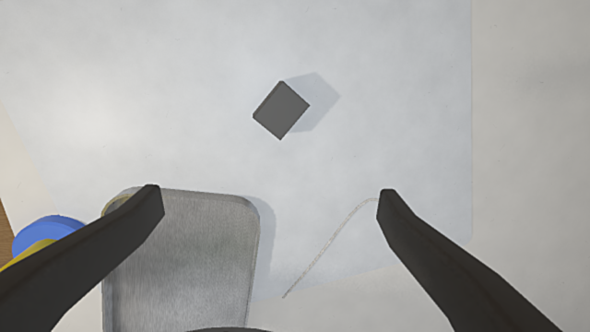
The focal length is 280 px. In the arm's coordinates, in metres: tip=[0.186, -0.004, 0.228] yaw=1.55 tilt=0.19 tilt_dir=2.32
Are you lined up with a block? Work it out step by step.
Block: pixel (280, 110)
Spot straight below the gripper: (260, 125)
Offset right in the image ≈ 0.023 m
Offset up in the image ≈ 0.023 m
Image right, in the arm's axes = (cos(yaw), sin(yaw)) = (cos(1.55), sin(1.55)) = (0.021, 1.000)
Image up, in the arm's axes = (-sin(yaw), cos(yaw)) = (-1.000, 0.021)
Move = offset right * image right + offset up * image up = 0.023 * (0.021, 1.000) + 0.023 * (-1.000, 0.021) = (-0.023, 0.023) m
Target = tip + move = (0.186, -0.004) + (-0.023, 0.023) = (0.163, 0.019) m
Length of the move = sqrt((-0.023)^2 + 0.023^2) = 0.033 m
Lined up (within 0.02 m)? 0.033 >= 0.02, so no
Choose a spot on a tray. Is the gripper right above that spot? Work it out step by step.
Tray: pixel (186, 266)
Spot straight below the gripper: (260, 125)
Offset right in the image ≈ -0.108 m
Offset up in the image ≈ -0.202 m
Image right, in the arm's axes = (cos(yaw), sin(yaw)) = (cos(1.55), sin(1.55)) = (0.021, 1.000)
Image up, in the arm's axes = (-sin(yaw), cos(yaw)) = (-1.000, 0.021)
Move = offset right * image right + offset up * image up = -0.108 * (0.021, 1.000) + (-0.202) * (-1.000, 0.021) = (0.200, -0.112) m
Target = tip + move = (0.186, -0.004) + (0.200, -0.112) = (0.386, -0.116) m
Length of the move = sqrt(0.200^2 + (-0.112)^2) = 0.229 m
Lined up (within 0.02 m)? 0.229 >= 0.02, so no
